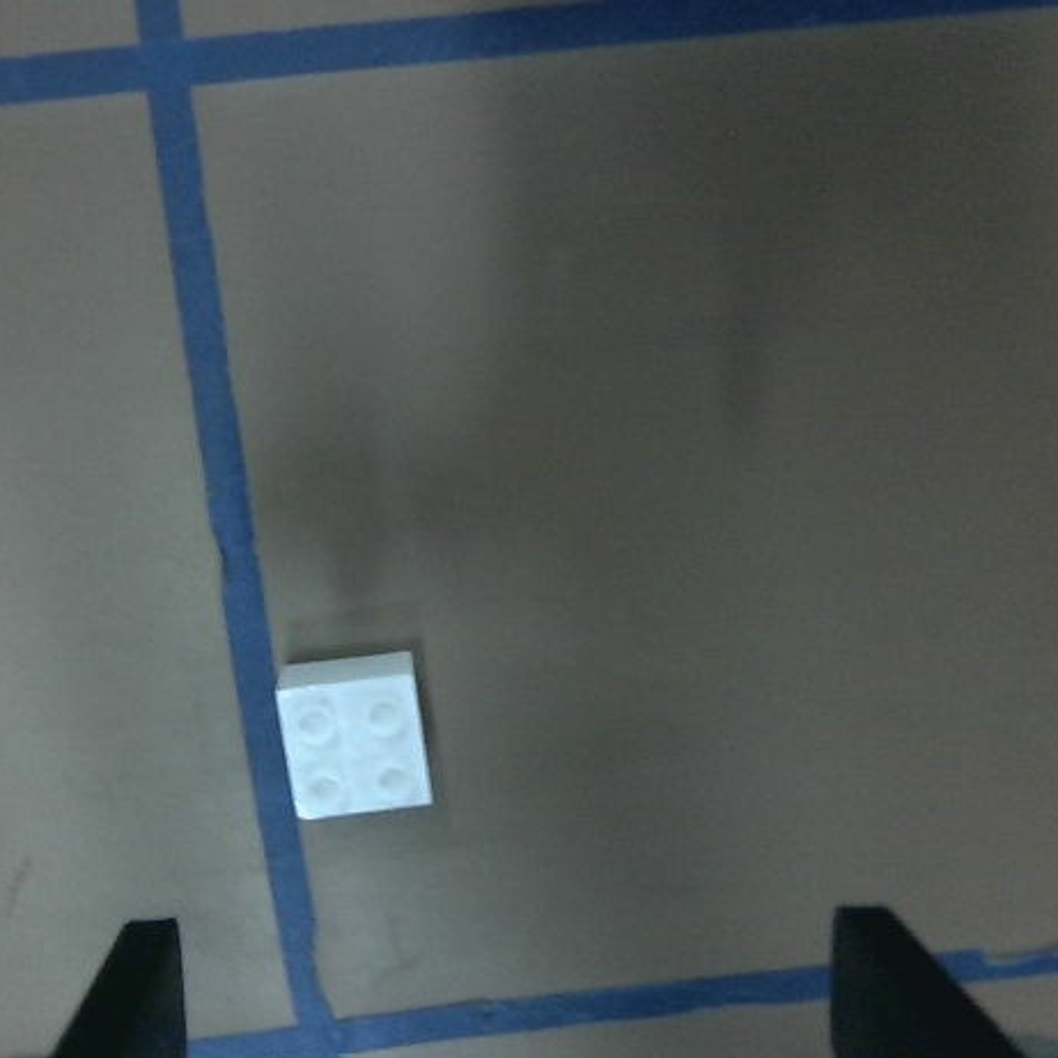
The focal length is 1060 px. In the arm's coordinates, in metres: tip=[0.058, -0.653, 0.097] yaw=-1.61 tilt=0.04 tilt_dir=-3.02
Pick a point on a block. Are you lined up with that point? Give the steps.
Block: pixel (359, 737)
Spot straight below the gripper: (467, 723)
Offset right in the image ≈ -0.026 m
Offset up in the image ≈ 0.004 m
Image right, in the arm's axes = (cos(yaw), sin(yaw)) = (cos(-1.61), sin(-1.61)) = (-0.039, -0.999)
Image up, in the arm's axes = (-sin(yaw), cos(yaw)) = (0.999, -0.039)
Move = offset right × image right + offset up × image up = -0.026 × (-0.039, -0.999) + 0.004 × (0.999, -0.039) = (0.005, 0.026) m
Goal = tip + move = (0.058, -0.653) + (0.005, 0.026) = (0.063, -0.627) m
Length of the move = √(0.005² + 0.026²) = 0.026 m
Lined up (within 0.02 m)? 0.026 ≥ 0.02, so no
